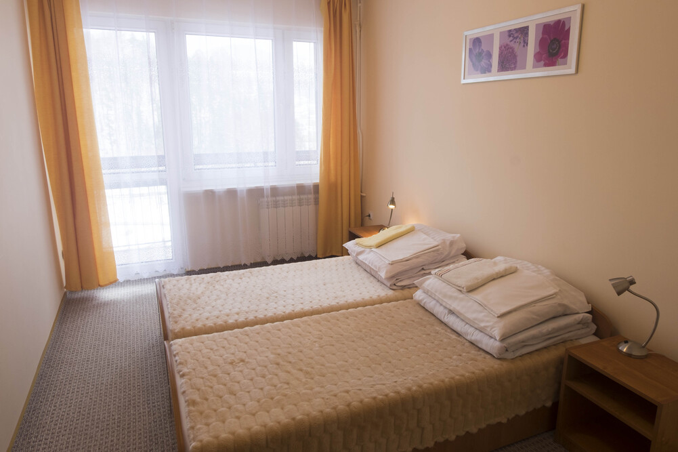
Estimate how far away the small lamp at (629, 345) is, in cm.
201.0
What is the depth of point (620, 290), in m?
1.950
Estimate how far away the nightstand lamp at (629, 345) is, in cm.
201.0
